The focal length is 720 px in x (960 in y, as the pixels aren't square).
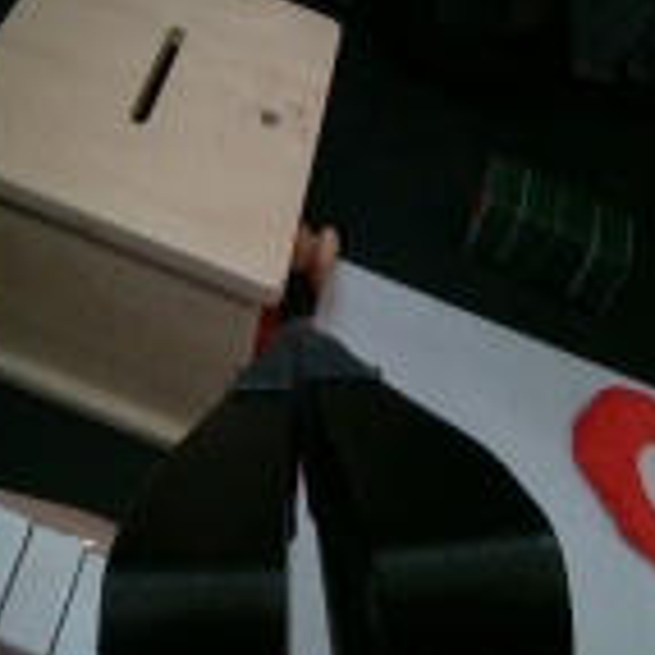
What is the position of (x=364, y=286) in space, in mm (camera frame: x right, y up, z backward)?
(20, 18, -411)

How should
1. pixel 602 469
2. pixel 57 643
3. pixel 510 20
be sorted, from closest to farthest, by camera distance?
1. pixel 57 643
2. pixel 602 469
3. pixel 510 20

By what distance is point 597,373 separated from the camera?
1.383ft

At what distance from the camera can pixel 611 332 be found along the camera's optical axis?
445 millimetres

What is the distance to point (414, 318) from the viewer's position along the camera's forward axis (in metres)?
0.409

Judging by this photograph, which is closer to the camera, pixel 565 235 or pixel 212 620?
pixel 212 620

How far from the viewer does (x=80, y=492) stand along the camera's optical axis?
316mm

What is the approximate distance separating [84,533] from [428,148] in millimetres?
297

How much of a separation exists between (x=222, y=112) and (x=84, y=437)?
0.130 metres

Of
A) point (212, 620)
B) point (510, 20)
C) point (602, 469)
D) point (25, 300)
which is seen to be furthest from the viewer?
point (510, 20)

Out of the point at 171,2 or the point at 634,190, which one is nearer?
the point at 171,2

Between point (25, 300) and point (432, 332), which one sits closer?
point (25, 300)

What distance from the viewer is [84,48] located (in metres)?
0.296

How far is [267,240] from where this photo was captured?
26.8 cm

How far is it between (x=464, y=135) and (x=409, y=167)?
56mm

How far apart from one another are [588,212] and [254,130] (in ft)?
0.749

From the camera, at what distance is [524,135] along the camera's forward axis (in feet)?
1.700

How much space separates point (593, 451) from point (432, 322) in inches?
3.72

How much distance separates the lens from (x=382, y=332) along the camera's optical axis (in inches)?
15.68

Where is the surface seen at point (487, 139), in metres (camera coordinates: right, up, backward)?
(0.111, 0.099, -0.505)

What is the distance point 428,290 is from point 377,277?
31 mm

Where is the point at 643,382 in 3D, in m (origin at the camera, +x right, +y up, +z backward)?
(0.181, -0.023, -0.432)

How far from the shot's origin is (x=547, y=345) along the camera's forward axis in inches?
16.65
